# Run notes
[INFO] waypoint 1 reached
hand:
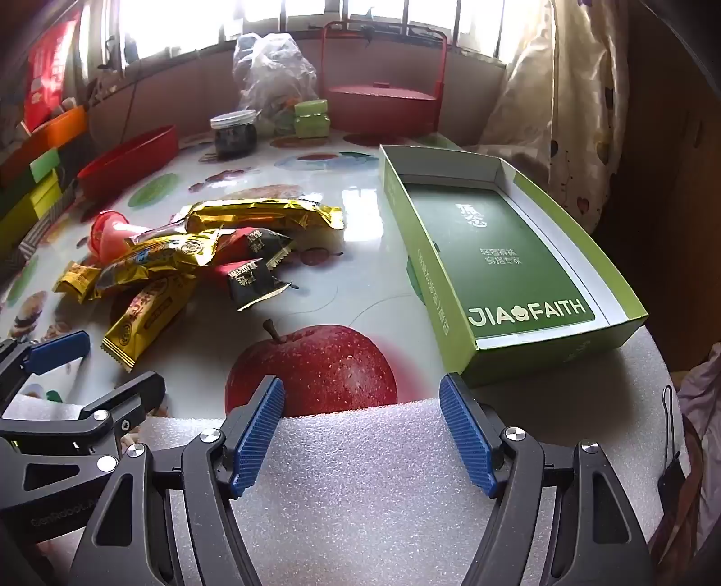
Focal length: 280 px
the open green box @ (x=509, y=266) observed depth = 18.0 cm
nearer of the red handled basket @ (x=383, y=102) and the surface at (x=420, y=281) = the surface at (x=420, y=281)
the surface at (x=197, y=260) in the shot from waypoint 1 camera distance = 13.3 cm
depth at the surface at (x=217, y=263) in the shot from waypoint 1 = 13.8 cm
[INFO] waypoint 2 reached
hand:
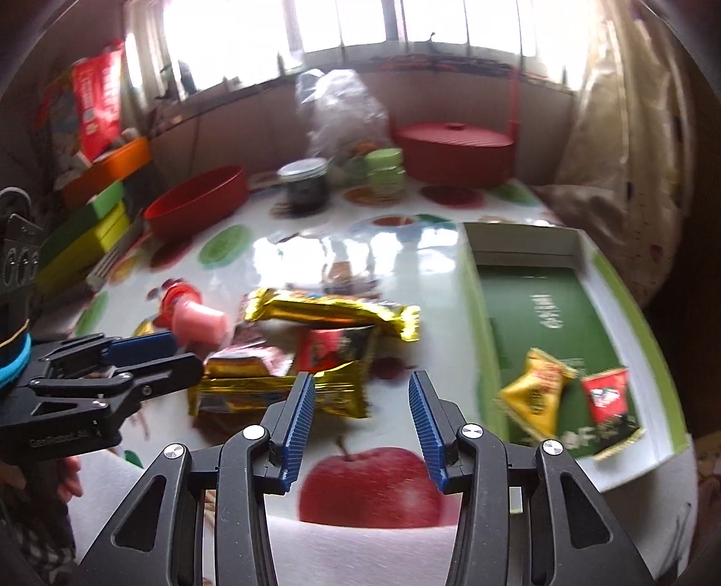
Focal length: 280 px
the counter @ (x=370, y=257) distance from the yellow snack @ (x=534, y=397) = 20.2 cm
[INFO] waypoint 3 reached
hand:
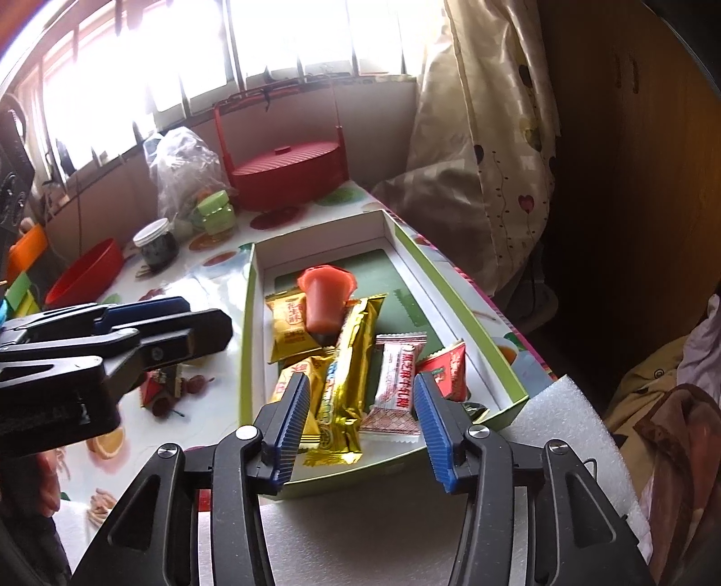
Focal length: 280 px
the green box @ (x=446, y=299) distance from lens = 19.2 cm
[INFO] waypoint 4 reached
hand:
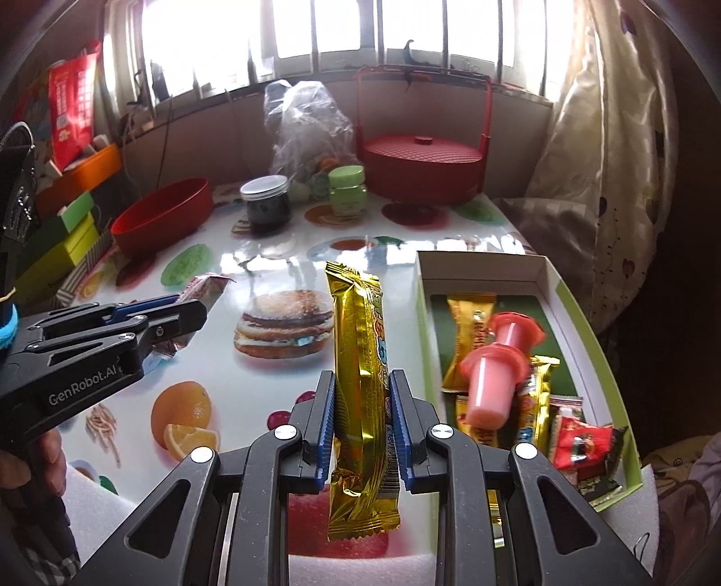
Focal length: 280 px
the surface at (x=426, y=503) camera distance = 13.6 cm
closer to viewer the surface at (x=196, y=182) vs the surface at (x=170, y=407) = the surface at (x=170, y=407)
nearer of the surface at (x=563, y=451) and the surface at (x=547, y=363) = the surface at (x=563, y=451)
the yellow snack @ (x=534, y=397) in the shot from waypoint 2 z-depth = 12.2 cm
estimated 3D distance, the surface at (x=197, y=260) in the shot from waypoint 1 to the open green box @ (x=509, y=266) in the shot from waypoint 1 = 20.5 cm
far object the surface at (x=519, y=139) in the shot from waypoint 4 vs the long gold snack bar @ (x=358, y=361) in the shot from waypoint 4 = the surface at (x=519, y=139) in the shot from waypoint 4
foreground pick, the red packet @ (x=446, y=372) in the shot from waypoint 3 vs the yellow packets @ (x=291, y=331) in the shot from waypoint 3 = the red packet
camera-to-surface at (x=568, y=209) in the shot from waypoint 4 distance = 44.1 cm
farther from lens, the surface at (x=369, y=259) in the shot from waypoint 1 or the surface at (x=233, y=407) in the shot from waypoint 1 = the surface at (x=369, y=259) in the shot from waypoint 1
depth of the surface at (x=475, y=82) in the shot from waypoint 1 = 50.0 cm
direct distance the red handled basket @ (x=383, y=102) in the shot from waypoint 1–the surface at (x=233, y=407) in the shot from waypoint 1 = 44.9 cm
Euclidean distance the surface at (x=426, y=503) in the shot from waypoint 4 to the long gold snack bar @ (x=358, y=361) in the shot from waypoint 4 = 11.1 cm
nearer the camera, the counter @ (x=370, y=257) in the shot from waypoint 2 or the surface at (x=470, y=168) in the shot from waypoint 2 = the counter @ (x=370, y=257) in the shot from waypoint 2
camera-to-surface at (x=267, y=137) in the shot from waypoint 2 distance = 53.1 cm
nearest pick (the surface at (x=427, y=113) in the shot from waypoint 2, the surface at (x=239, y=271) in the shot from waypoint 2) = the surface at (x=239, y=271) in the shot from waypoint 2
